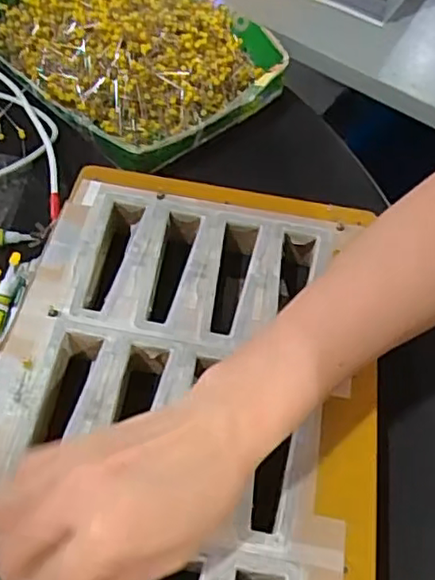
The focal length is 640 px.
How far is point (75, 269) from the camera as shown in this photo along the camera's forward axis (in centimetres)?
42.8

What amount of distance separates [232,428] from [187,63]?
39.0cm

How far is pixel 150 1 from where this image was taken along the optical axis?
1.947 ft

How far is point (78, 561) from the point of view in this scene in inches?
10.74

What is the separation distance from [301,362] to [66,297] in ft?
0.555

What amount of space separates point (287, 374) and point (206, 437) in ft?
0.172

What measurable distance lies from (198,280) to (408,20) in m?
0.478

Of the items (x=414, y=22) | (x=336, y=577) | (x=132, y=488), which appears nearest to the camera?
(x=132, y=488)

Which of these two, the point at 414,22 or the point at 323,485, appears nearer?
the point at 323,485

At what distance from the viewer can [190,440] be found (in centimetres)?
29.4

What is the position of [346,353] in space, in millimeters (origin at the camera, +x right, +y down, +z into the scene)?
(66, 32, 328)

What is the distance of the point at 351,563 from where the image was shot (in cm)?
33.8

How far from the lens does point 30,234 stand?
1.551 ft

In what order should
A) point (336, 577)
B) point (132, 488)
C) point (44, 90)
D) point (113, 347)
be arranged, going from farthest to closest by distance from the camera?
1. point (44, 90)
2. point (113, 347)
3. point (336, 577)
4. point (132, 488)

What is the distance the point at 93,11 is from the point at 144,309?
34.3 centimetres

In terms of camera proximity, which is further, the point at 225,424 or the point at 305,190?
the point at 305,190

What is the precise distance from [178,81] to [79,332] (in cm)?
27.4

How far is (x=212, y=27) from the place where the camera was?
1.973ft

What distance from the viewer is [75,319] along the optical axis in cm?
40.6

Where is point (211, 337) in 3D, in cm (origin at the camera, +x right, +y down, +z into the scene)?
(-0.4, 3.0, 40.7)

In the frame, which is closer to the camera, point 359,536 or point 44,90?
point 359,536

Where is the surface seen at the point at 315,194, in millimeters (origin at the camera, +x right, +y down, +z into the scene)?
(88, -86, 570)

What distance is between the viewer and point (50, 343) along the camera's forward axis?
39.5cm
